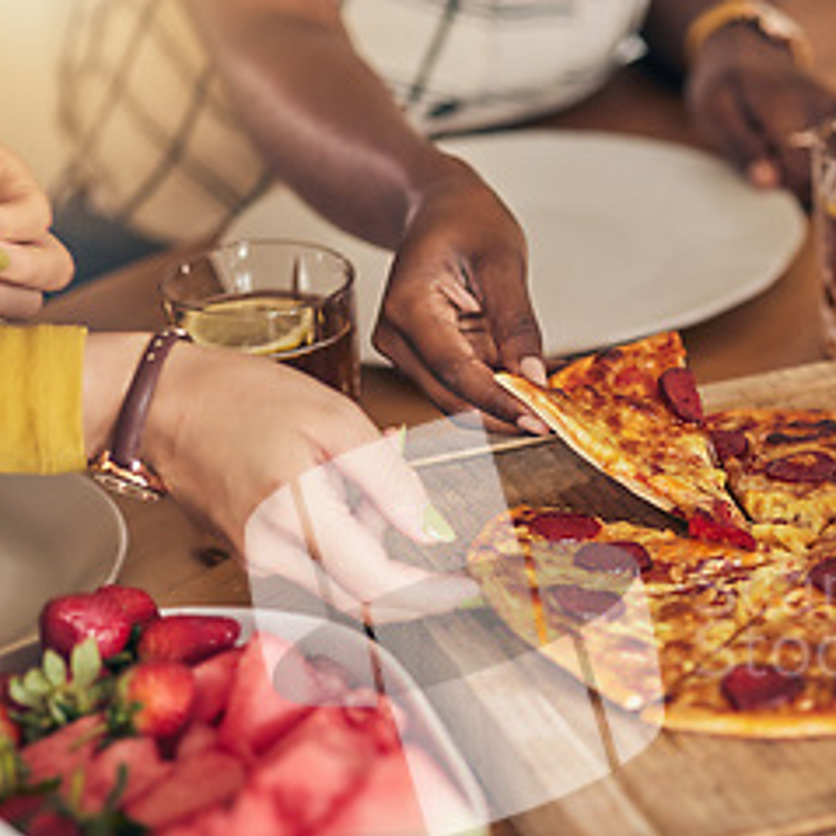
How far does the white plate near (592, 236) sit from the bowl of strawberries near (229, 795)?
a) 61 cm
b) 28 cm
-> a
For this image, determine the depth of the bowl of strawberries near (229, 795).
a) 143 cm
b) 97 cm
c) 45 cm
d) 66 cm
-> b
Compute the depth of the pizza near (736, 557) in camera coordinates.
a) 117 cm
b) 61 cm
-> a
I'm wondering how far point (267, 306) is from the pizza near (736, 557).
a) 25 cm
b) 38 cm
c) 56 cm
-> a
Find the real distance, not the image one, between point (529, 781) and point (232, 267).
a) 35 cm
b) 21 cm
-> a
